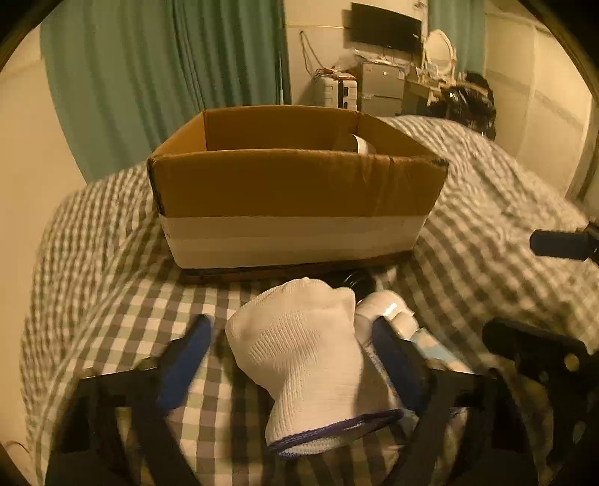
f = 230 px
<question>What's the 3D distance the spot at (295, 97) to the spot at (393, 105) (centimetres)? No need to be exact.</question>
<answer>87 cm</answer>
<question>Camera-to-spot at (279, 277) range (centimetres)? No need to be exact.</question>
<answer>18 cm</answer>
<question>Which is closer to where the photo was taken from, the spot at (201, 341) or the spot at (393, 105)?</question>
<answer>the spot at (201, 341)</answer>
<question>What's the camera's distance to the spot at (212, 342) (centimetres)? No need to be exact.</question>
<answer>14 cm</answer>
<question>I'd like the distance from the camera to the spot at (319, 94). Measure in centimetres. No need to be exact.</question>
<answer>150 cm</answer>
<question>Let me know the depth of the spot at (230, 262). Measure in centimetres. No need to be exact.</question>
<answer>16 cm</answer>
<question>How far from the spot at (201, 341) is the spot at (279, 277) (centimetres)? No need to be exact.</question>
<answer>9 cm</answer>
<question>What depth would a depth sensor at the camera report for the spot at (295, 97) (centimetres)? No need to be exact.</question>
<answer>172 cm</answer>
